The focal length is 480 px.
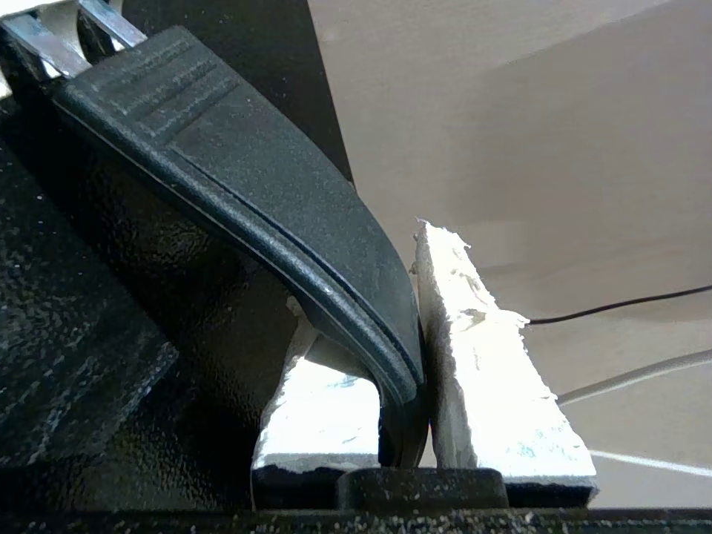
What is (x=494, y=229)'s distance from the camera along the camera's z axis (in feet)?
1.04

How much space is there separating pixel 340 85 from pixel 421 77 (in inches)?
1.90

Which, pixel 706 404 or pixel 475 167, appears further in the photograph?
pixel 706 404

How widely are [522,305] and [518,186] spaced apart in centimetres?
10.8

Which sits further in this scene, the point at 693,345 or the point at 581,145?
the point at 693,345

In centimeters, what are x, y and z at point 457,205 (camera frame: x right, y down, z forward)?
(6.6, -4.0, 31.1)

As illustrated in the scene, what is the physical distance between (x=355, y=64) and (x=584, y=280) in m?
0.20

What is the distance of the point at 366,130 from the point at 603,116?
129mm

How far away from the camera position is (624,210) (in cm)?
27.5

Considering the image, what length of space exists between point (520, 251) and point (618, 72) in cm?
12.7

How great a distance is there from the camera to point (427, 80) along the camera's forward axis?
10.11 inches

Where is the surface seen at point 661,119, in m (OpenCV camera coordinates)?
(0.150, -0.072, 0.233)

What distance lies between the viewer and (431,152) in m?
0.29

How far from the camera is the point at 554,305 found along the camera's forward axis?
347 millimetres

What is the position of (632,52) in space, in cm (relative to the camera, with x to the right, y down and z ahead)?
(12.6, -9.8, 21.7)

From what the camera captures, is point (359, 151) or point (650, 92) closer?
point (650, 92)

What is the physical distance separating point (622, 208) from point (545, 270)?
0.225ft

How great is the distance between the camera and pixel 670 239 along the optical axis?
278 millimetres

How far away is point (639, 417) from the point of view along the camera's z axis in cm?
41.4

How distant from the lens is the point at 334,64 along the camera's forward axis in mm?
267

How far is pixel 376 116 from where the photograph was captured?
0.28 m
